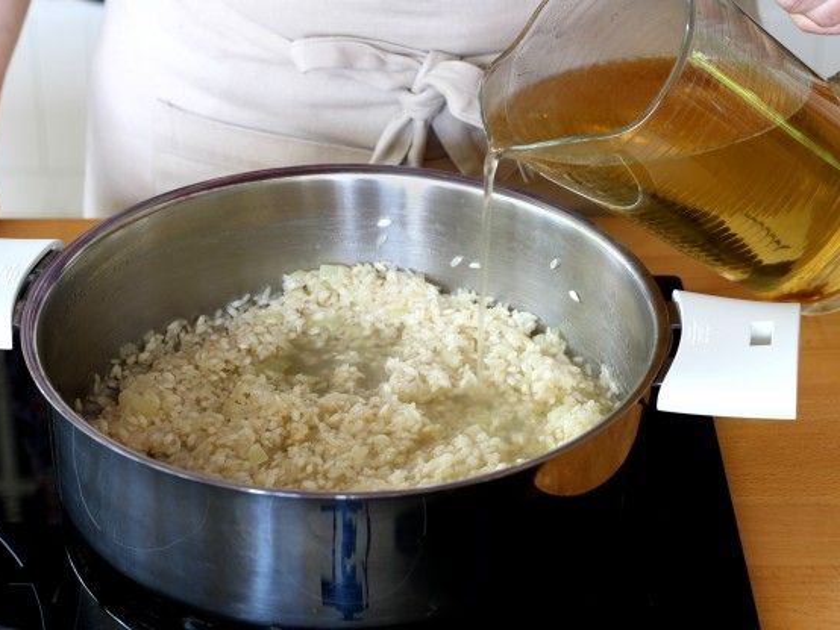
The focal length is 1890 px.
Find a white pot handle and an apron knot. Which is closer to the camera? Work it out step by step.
White pot handle: pixel (734, 359), depth ≈ 76.0 cm
Apron knot: pixel (414, 96), depth ≈ 97.7 cm
Depths: 76.0 < 97.7
Answer: white pot handle
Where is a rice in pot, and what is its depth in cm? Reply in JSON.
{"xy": [347, 386], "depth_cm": 89.6}
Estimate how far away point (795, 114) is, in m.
0.783
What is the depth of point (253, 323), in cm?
93.9
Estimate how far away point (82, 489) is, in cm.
74.7
